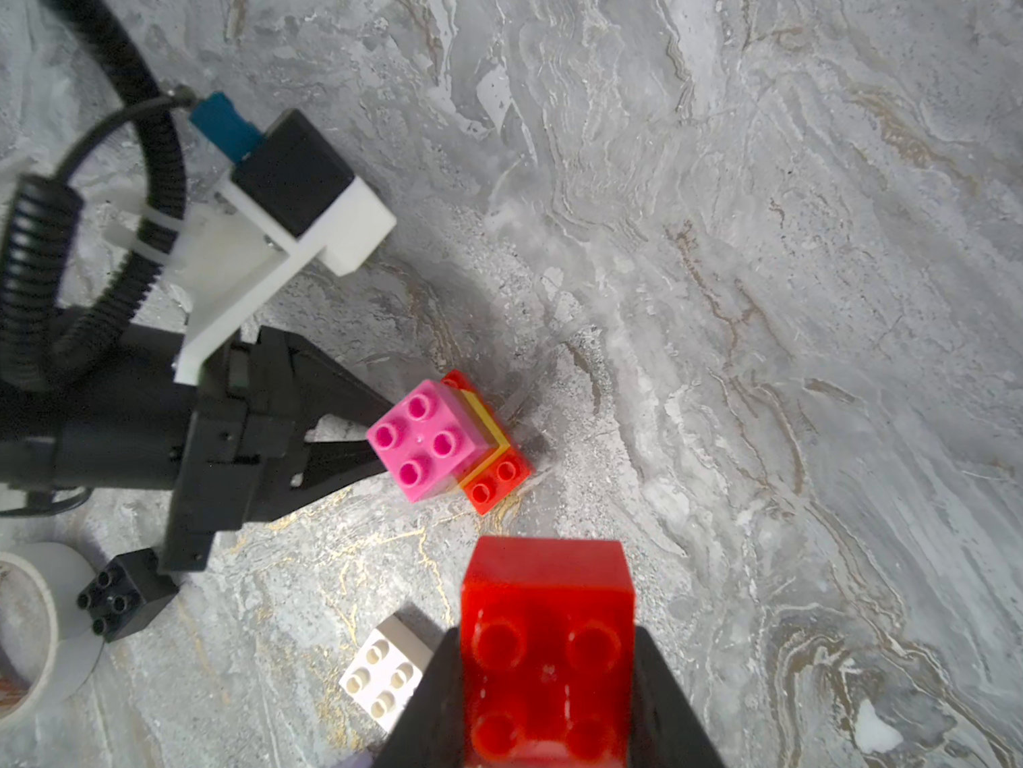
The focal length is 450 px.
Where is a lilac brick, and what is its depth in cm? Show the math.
Location: (428, 440)
Edges: (399, 403), (456, 476)
Apparent span = √((456 - 399)² + (476 - 403)²) = 93 px
Actual span ≈ 3.6 cm
Distance = focal length × actual span / apparent span = 450 × 3.6 / 93 = 17.4 cm
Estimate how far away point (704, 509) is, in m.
0.23
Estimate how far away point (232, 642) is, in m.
0.25
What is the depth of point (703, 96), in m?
0.25
